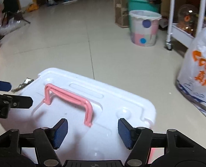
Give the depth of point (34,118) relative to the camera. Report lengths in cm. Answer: 23.0
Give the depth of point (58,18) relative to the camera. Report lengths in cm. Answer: 145.6
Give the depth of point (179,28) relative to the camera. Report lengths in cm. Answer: 63.6
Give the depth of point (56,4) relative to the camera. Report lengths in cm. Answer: 246.6
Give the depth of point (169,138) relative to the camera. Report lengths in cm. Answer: 7.6
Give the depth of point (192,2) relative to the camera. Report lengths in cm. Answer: 87.1
